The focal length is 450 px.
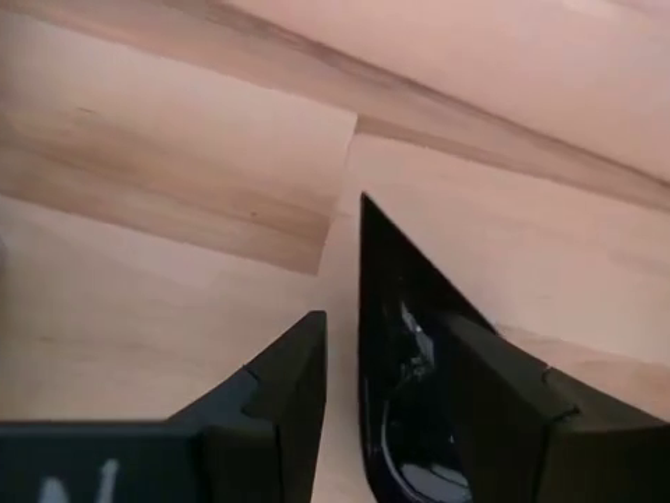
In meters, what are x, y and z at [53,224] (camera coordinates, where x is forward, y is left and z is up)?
(0.119, 0.074, 0.007)

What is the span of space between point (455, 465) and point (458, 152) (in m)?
0.09

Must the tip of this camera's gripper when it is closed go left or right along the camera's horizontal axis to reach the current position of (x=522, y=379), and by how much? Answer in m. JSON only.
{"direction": "right", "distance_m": 0.018}

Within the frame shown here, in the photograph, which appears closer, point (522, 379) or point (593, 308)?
point (522, 379)

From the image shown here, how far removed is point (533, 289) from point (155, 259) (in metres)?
0.11

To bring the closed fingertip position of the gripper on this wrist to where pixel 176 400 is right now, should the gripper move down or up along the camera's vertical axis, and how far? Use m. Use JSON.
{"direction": "down", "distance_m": 0.020}

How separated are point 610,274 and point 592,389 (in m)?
0.08

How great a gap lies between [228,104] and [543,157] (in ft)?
0.30

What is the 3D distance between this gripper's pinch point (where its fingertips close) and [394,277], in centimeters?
1.7

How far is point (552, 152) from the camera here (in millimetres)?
130

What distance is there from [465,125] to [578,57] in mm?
40

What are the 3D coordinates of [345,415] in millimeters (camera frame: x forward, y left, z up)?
(126, -3, -46)

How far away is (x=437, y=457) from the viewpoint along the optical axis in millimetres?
117

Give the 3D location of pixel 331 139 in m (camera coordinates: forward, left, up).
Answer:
(0.125, 0.001, 0.031)

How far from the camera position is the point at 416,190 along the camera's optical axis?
0.13 meters

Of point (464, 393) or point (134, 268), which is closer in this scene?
point (464, 393)

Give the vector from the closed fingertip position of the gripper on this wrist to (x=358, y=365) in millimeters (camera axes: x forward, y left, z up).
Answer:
(15, 6, -11)

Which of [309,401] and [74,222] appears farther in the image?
[74,222]

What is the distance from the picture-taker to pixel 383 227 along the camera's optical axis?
12.2 cm

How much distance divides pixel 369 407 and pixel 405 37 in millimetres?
102

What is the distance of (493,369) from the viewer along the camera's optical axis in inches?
2.92

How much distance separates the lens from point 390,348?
0.12 metres

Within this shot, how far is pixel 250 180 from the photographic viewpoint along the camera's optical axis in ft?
0.40

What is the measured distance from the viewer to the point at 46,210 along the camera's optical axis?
0.391 feet

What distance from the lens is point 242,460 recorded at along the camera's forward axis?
4.5 centimetres
